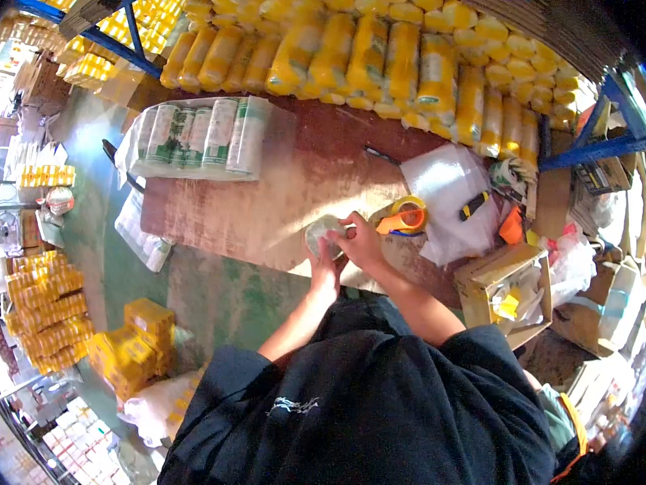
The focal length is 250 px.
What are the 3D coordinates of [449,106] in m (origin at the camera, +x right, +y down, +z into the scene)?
(0.349, -0.367, 0.539)

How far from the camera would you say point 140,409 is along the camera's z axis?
1.039 metres

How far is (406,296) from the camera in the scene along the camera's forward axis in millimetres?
442

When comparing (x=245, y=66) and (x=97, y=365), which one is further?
(x=97, y=365)

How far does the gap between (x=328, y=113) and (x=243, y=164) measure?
349 mm

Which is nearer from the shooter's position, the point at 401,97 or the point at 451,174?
the point at 401,97

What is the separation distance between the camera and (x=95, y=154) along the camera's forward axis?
63.76 inches

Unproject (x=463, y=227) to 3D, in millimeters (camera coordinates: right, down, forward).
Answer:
(470, -49, 734)

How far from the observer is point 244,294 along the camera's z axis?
1730mm

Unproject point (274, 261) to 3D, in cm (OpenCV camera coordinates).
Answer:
(-16.2, 6.3, 82.2)

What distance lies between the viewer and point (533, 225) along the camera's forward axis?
2.296 feet

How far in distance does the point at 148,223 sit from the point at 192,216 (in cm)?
24.9

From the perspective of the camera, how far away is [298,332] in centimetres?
46.6

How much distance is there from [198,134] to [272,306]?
1.200 metres

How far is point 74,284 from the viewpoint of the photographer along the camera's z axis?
1.679m

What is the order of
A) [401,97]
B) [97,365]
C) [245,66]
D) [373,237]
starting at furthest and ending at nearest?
[97,365], [245,66], [401,97], [373,237]

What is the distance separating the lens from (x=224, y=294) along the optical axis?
69.71 inches

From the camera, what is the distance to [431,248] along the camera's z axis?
756 mm

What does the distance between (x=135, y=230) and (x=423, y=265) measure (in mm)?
1653

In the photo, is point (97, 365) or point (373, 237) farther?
point (97, 365)

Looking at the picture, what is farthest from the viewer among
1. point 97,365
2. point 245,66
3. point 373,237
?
point 97,365

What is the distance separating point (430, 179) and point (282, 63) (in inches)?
21.94

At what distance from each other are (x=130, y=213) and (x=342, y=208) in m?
1.464
